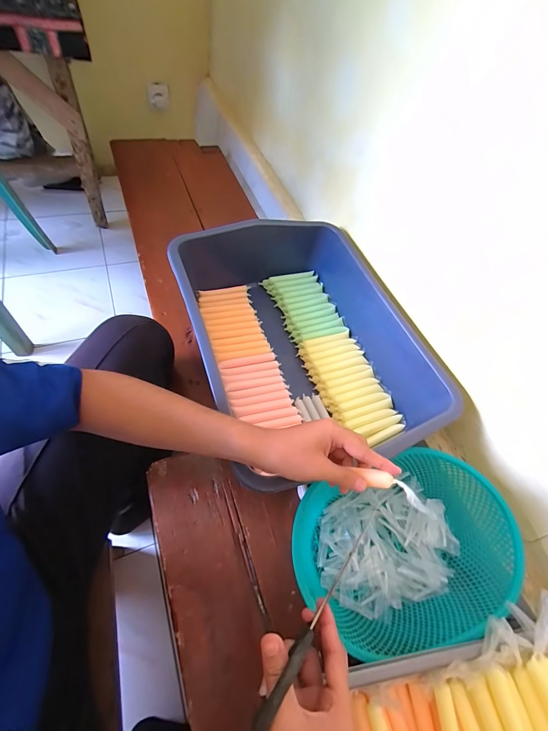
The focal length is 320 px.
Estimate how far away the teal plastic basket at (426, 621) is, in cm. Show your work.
Edge pixels: (291, 553), (524, 553)
Real size ≈ 32.8 cm
Apparent size = 524 - 291 = 233 px
Distance from the camera = focal length × real size / apparent size = 320 × 32.8 / 233 = 45.0 cm
